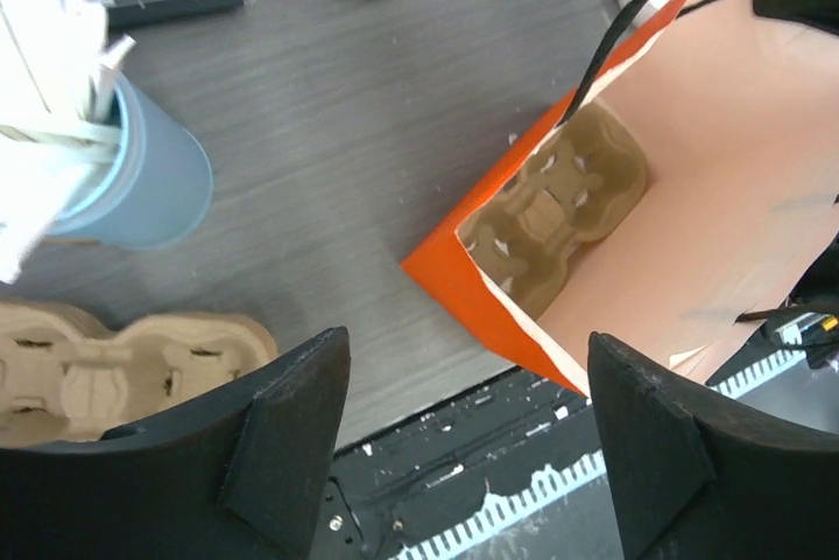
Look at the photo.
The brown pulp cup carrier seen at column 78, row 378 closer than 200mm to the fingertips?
No
